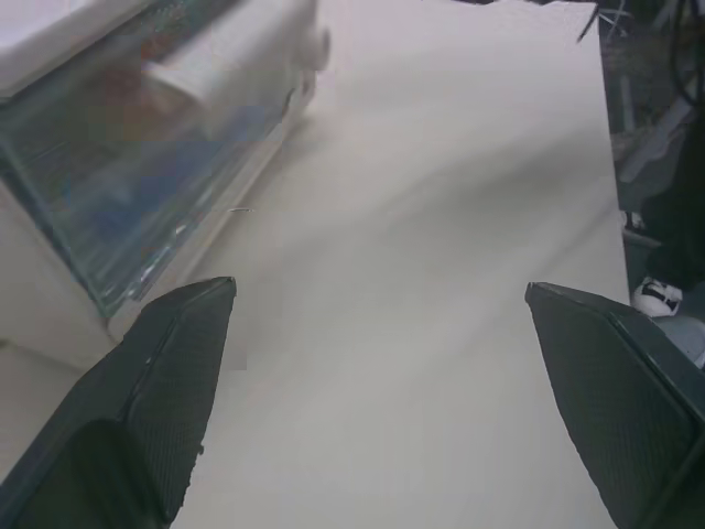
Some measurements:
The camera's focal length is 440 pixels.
**Question:** Using depth, how far is the surface at (237, 238) from the surface at (349, 215), in cm? Format: JSON
**Answer:** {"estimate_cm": 8.8}

**Question:** distance camera the surface at (247, 186)
(Unit: cm) Format: JSON
**Answer:** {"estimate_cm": 31.3}

**Question:** Please tell me the depth of the surface at (237, 238) as seen from the camera. (Unit: cm) Format: JSON
**Answer:** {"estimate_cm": 32.3}

**Question:** So how far away from us is the surface at (400, 193) in this picture, in cm? Format: JSON
**Answer:** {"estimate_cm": 36.2}

**Question:** Distance between the surface at (247, 186) and the surface at (665, 500) please
(Unit: cm) Format: JSON
**Answer:** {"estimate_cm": 29.3}

**Question:** How far is the surface at (665, 500) from me, looking through this camera, in cm? Format: JSON
**Answer:** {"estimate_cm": 6.1}

**Question:** The surface at (349, 215) is how far from the camera, in cm? Format: JSON
**Answer:** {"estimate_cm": 34.4}

